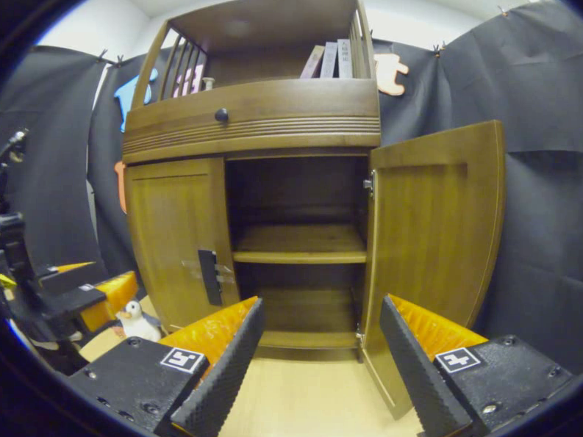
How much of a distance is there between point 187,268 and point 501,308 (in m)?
1.082

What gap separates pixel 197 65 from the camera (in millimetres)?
729

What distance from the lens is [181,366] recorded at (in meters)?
0.067

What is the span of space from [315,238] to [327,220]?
8.24 inches

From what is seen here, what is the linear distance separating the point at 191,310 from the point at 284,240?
1.059 ft

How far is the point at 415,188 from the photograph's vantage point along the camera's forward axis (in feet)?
0.781

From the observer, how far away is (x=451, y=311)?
16.0 centimetres

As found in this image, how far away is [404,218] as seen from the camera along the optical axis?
0.899 ft

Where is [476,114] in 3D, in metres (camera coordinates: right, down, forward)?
(0.780, -0.507, 0.678)

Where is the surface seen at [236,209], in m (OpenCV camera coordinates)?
(-0.206, -0.036, 0.859)

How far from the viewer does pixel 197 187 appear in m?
0.438

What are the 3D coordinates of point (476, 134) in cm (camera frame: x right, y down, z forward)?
(13.4, -7.0, 12.3)

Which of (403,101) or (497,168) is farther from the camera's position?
(403,101)

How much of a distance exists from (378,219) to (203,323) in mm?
327

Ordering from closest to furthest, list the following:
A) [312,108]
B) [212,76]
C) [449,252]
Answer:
[449,252] → [312,108] → [212,76]

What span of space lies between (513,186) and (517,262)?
1.035ft

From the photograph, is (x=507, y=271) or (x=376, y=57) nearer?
(x=507, y=271)

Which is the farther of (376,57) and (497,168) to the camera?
(376,57)

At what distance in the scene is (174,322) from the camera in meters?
0.544

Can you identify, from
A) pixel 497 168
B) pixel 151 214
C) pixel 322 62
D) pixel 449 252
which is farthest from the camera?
pixel 322 62

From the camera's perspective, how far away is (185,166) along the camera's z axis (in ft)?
1.403

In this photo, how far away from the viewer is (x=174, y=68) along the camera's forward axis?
55.8 centimetres

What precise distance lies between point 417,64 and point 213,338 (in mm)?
1414
